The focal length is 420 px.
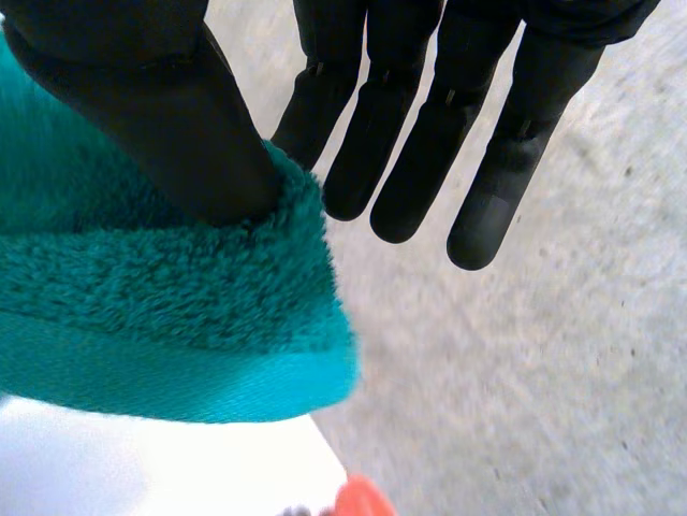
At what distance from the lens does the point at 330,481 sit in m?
0.630

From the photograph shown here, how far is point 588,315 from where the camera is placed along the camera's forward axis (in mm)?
582

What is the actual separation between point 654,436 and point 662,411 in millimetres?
38

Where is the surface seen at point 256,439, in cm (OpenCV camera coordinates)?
(-10.7, 23.5, 53.7)

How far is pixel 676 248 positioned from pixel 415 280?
343 mm

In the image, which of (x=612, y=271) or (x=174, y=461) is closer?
(x=174, y=461)

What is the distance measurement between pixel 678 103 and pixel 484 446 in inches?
21.18

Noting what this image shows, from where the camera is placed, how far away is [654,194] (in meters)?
0.553

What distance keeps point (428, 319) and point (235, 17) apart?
0.592 meters

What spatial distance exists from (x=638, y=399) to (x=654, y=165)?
0.317m

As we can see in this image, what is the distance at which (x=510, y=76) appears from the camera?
0.590 m

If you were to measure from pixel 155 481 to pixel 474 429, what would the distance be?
0.449 m

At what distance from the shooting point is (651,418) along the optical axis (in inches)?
22.54

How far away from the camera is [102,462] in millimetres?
376

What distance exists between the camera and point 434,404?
0.646 m

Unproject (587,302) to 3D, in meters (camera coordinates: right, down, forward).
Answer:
(0.343, 0.067, 0.582)

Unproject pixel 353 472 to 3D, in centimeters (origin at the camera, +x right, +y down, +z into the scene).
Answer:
(2.3, 35.5, 68.6)

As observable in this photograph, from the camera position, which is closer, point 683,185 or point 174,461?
point 174,461

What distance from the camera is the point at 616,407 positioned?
22.90 inches

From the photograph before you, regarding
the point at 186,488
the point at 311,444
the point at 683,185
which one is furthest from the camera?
the point at 311,444

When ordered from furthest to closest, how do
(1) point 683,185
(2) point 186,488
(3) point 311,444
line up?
(3) point 311,444
(1) point 683,185
(2) point 186,488

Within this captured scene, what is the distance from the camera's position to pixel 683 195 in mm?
544
